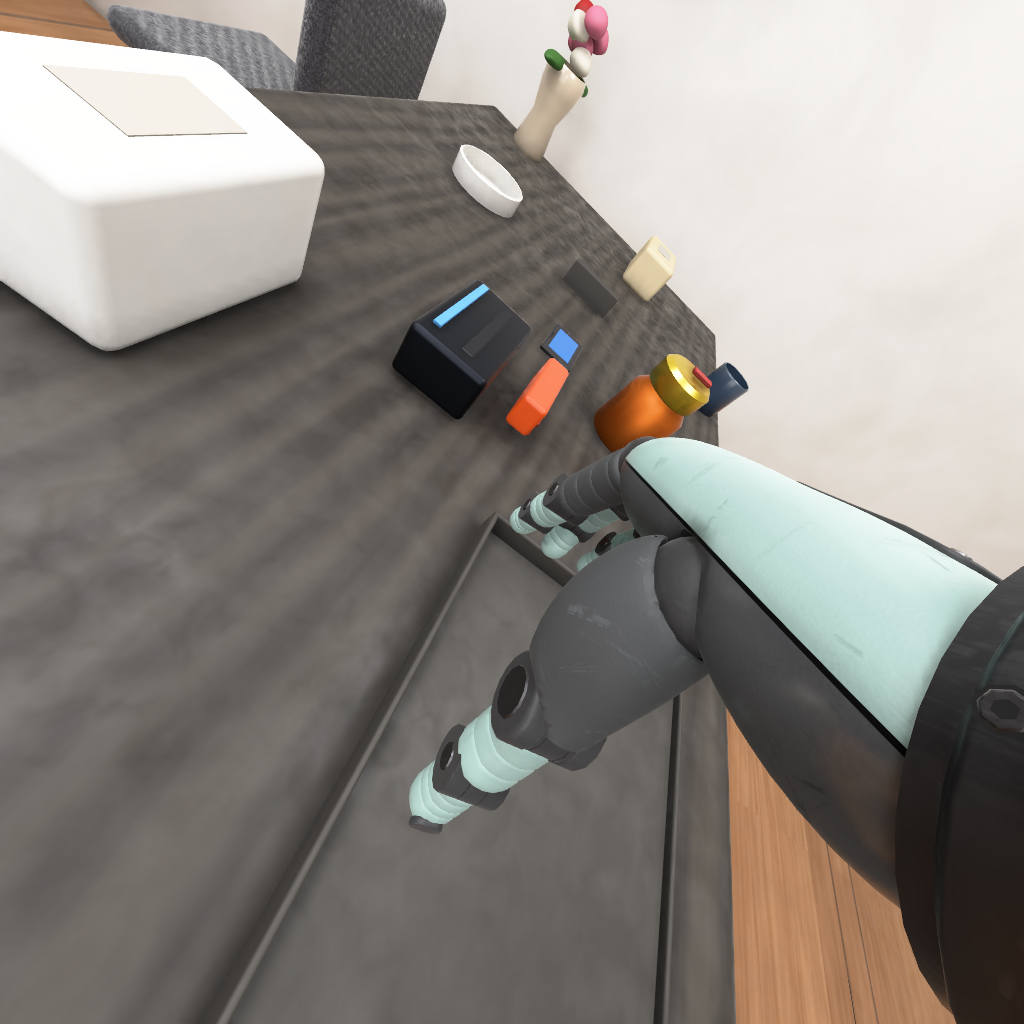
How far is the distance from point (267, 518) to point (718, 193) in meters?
1.675

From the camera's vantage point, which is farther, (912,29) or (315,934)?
(912,29)

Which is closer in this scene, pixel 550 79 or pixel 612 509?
pixel 612 509

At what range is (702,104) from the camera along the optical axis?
122.4 centimetres

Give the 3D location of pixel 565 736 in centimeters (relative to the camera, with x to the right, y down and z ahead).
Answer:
(1.1, 4.7, 8.7)

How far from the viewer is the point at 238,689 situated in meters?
0.266

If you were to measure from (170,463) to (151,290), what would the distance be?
0.414 feet

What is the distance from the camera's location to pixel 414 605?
1.178ft

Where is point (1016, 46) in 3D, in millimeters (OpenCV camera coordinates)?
(1205, -1112, 997)

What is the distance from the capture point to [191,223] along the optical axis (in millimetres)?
294

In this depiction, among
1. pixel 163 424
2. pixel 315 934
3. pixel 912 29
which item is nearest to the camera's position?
pixel 315 934

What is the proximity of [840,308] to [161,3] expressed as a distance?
263.1cm

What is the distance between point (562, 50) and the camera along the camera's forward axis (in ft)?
4.087

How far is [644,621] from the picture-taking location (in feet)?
0.238

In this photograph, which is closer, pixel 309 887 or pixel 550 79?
pixel 309 887

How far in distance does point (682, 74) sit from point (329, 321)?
1456 mm

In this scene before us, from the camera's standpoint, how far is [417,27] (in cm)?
100.5

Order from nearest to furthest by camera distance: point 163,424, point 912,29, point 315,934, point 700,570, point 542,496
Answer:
1. point 700,570
2. point 542,496
3. point 315,934
4. point 163,424
5. point 912,29

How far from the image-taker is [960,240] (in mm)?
1231

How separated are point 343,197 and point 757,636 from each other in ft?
2.465

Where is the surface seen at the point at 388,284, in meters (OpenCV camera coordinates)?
(-0.163, -0.300, 0.550)

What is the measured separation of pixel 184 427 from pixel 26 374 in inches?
3.51

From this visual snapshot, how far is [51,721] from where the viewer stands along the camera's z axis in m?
0.217
